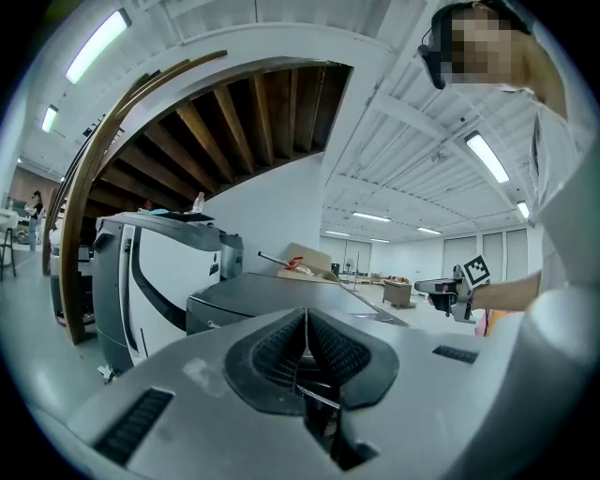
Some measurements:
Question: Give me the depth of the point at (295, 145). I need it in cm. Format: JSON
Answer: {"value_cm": 161.6}

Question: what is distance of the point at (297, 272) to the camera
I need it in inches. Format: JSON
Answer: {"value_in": 44.2}

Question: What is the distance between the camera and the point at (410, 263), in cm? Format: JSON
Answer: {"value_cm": 452.6}

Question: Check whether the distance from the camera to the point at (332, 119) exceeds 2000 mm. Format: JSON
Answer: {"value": false}

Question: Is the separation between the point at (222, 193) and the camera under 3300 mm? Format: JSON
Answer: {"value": true}

